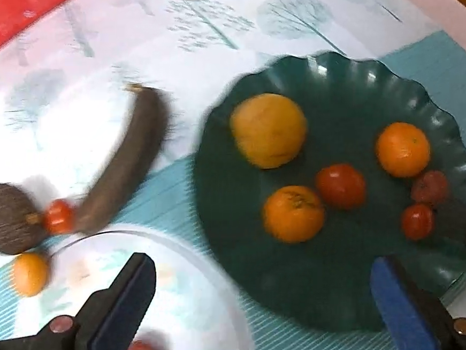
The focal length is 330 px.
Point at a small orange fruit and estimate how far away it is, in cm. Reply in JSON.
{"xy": [292, 214], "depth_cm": 21.4}
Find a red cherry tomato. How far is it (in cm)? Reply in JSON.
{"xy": [340, 184], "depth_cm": 22.6}
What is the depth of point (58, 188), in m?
0.26
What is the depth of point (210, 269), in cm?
23.3
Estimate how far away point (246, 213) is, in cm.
24.2
